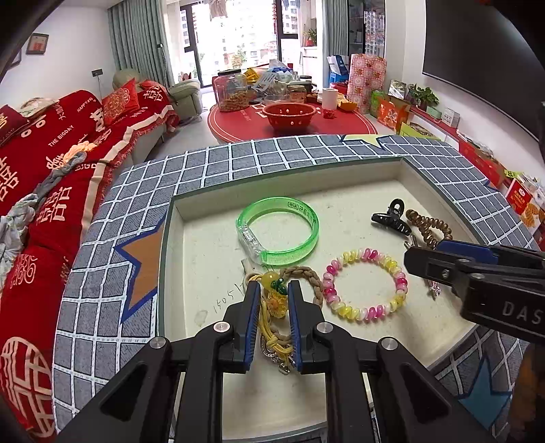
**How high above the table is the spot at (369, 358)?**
78 millimeters

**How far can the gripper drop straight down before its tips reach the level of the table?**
32 millimeters

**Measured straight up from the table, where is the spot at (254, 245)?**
19 millimeters

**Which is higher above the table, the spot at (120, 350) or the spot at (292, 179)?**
the spot at (292, 179)

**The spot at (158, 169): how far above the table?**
0 millimeters

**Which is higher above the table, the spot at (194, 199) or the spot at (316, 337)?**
the spot at (316, 337)

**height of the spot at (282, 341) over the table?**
18 millimeters

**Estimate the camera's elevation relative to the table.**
153 millimeters

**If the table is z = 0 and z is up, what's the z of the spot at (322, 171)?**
29 millimeters

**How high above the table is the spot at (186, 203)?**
25 millimeters

